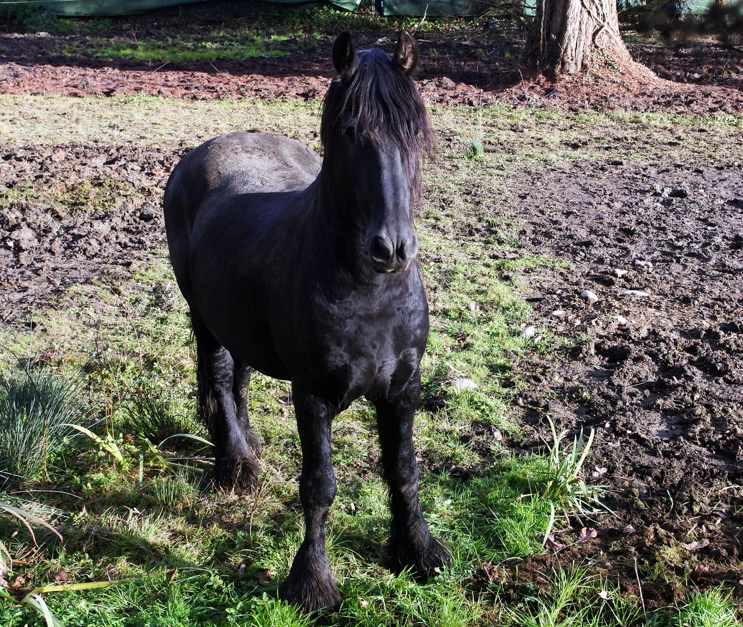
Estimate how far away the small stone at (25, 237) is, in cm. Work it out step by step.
Endpoints: (19, 227), (29, 248)
True size ≈ 23.1 cm
Size in the image = √((29 − 19)² + (248 − 227)²) = 23 px
Focal length ≈ 660 px
Depth = focal length × true size / size in the image = 660 × 23.1 / 23 = 662.9 cm
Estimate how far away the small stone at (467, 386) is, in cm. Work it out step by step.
Endpoints: (454, 389), (477, 385)
True size ≈ 15.0 cm
Size in the image = √((477 − 454)² + (389 − 385)²) = 23 px
Depth = focal length × true size / size in the image = 660 × 15.0 / 23 = 430.4 cm
